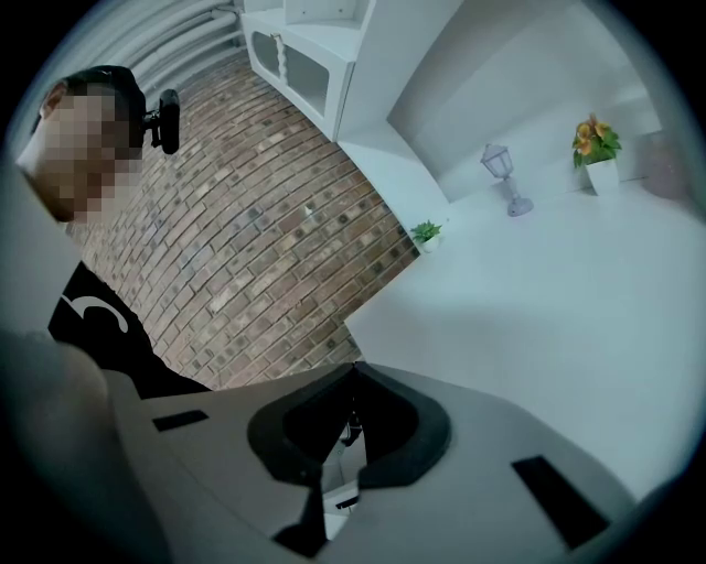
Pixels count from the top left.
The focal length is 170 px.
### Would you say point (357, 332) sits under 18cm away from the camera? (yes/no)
no

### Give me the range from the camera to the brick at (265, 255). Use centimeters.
56.3cm

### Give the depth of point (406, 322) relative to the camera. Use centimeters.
30.7cm

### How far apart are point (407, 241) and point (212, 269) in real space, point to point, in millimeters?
792mm

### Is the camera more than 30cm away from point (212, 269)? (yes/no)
yes

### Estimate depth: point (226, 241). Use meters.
0.524m

